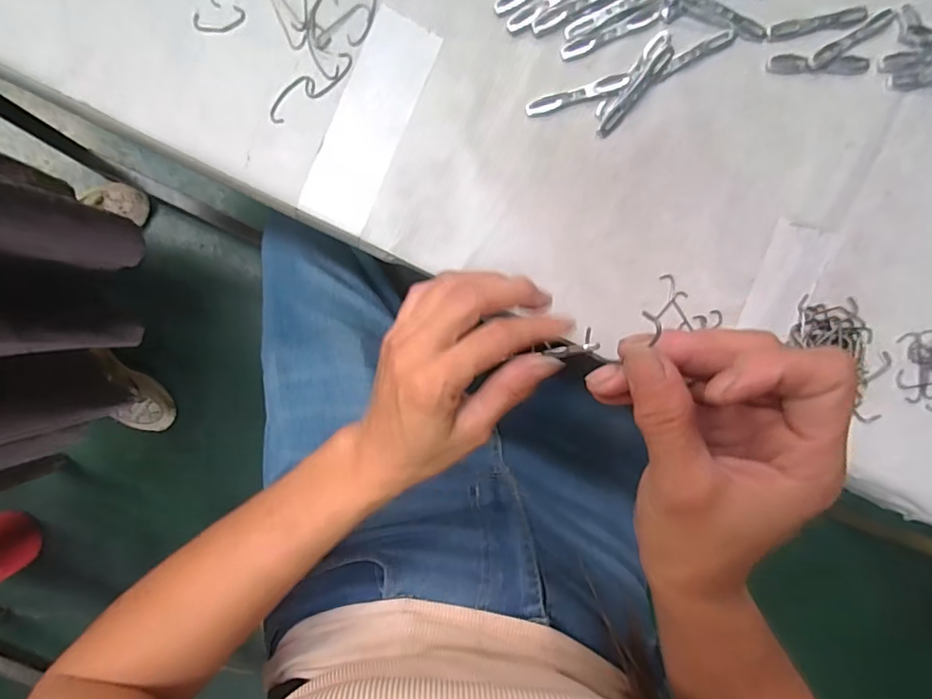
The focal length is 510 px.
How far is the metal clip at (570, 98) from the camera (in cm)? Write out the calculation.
Edge pixels: (525, 112), (629, 81)
True span ~ 7.2 cm
Span in pixels = sqrt((629 - 525)**2 + (112 - 81)**2) = 109 px
Distance = focal length * true span / span in pixels = 510 * 7.2 / 109 = 33.7 cm
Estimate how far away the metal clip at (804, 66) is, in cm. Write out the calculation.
Edge pixels: (766, 64), (870, 64)
True span ~ 7.0 cm
Span in pixels = 870 - 766 = 104 px
Distance = focal length * true span / span in pixels = 510 * 7.0 / 104 = 34.3 cm
